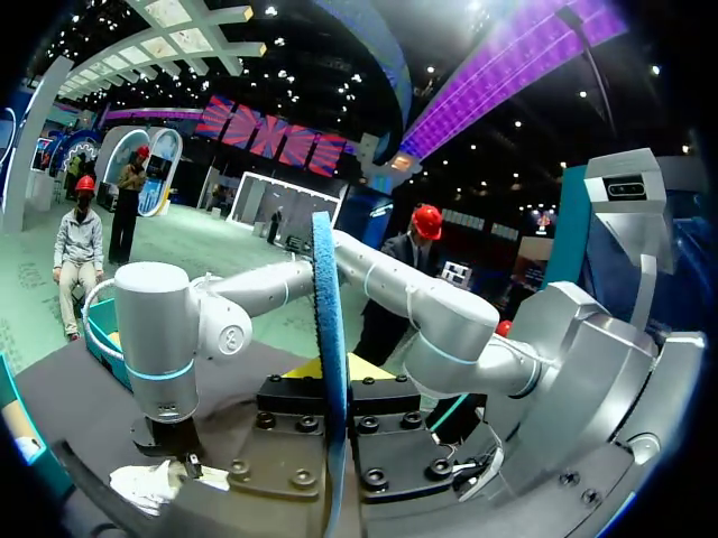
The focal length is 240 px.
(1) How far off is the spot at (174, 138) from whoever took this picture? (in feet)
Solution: 13.2
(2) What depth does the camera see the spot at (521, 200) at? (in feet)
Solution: 18.2
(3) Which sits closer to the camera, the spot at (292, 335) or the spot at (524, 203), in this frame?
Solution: spot at (292, 335)
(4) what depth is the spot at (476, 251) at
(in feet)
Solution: 19.3
